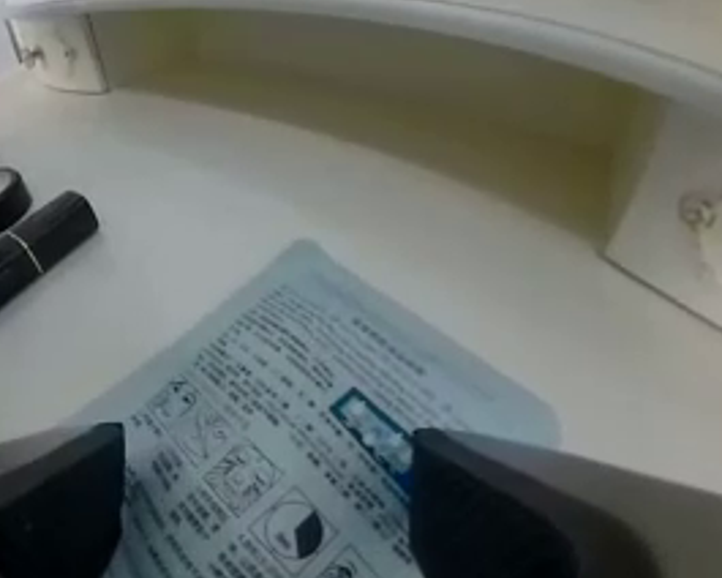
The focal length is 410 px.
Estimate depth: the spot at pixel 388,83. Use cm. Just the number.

28.5

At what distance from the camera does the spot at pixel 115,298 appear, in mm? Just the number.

147

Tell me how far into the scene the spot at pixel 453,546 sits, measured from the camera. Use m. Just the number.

0.076

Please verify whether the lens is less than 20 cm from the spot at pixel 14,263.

yes

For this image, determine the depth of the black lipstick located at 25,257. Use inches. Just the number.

5.5

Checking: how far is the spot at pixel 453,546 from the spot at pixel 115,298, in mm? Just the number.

145

